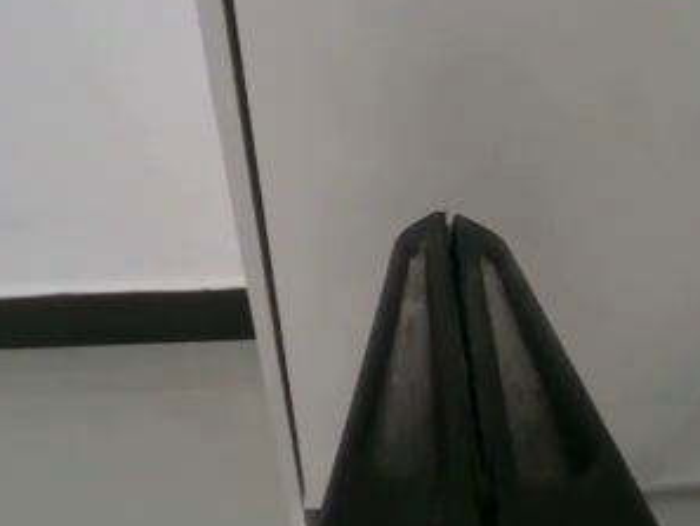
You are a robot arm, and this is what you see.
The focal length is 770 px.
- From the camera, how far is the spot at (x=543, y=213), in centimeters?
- 30.8 cm
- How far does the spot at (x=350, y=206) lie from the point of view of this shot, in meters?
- 0.297 m
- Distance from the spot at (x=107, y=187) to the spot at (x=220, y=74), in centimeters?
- 40.4 cm
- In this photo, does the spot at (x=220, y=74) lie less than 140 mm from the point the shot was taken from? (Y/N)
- N
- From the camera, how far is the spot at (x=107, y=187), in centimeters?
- 62.7 cm
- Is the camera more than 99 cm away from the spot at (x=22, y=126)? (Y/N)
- N
